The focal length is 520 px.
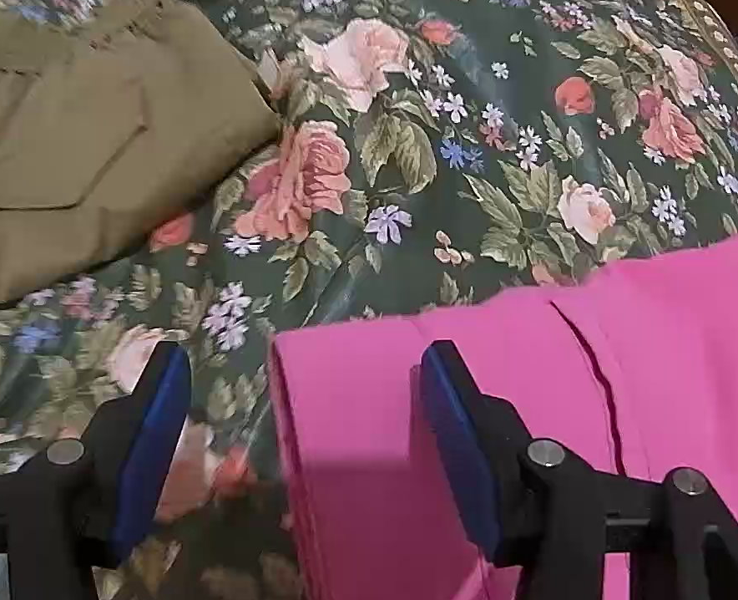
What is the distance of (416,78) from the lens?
228mm

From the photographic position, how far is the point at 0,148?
0.25m

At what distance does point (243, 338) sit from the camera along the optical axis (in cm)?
18.1

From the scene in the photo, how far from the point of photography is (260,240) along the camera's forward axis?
0.21 meters

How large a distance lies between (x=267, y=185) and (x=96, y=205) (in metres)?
0.10

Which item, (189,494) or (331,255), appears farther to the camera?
(331,255)

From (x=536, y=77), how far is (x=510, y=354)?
0.607 ft

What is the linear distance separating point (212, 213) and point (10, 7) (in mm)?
268

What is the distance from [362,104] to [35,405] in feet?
0.71

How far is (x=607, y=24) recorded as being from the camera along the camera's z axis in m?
0.28

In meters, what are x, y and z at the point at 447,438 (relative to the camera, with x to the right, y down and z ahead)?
(0.017, 0.029, 0.104)

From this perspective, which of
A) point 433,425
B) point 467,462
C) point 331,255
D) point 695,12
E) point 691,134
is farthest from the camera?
point 695,12

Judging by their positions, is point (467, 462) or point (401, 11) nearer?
point (467, 462)

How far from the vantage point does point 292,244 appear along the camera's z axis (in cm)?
20.2

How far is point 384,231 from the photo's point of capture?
0.18 metres

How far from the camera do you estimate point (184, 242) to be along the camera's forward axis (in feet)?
0.78

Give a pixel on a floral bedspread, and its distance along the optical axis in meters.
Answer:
(469, 86), 0.246 meters

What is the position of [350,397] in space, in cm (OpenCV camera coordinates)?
(-0.5, 2.6, 13.3)
